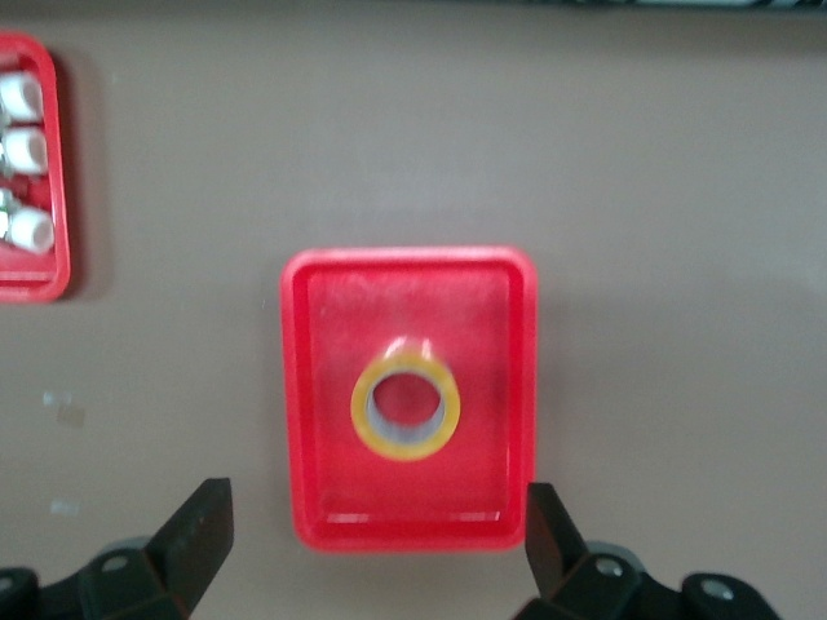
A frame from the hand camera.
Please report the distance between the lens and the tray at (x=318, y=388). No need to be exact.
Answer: 22 inches
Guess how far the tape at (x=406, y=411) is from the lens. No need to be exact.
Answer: 22 inches
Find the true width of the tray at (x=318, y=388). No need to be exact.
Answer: 10 inches
